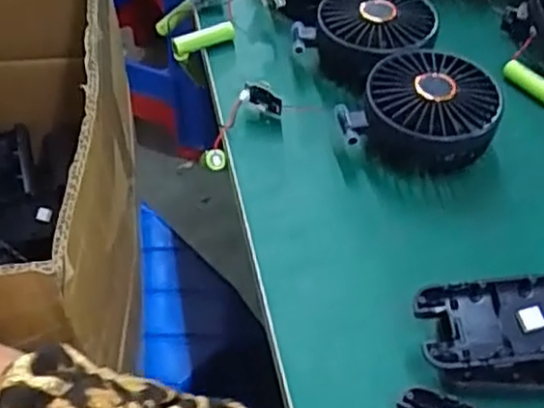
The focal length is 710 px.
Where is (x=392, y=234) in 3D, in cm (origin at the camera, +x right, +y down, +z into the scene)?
(7.4, 1.9, 43.5)

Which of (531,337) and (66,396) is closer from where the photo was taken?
(66,396)

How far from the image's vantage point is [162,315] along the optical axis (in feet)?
2.172

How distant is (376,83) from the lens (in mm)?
460

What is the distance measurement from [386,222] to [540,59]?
181 millimetres

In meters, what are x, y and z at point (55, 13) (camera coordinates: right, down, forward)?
(-0.190, -0.168, 0.621)

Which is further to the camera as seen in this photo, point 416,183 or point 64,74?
point 64,74

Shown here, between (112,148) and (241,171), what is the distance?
0.083 m

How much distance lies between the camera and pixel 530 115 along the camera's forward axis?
508 mm

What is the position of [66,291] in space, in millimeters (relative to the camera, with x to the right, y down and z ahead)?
(-99, 42, 342)

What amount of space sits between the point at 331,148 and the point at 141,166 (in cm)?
97.1

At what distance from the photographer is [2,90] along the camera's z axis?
642 mm

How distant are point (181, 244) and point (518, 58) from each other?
14.16 inches

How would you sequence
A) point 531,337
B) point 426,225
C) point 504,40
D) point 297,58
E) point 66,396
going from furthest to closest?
1. point 504,40
2. point 297,58
3. point 426,225
4. point 531,337
5. point 66,396

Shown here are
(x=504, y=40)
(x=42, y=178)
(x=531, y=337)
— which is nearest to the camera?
(x=531, y=337)

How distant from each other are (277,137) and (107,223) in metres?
0.139

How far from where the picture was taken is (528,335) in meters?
0.368

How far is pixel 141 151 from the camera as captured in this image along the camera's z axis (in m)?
1.404

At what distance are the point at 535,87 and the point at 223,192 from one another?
3.044 feet

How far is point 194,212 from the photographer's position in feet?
4.524

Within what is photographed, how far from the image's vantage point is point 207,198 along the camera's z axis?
1389 mm

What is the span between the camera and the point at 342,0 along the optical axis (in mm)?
525

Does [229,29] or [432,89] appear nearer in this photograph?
[432,89]
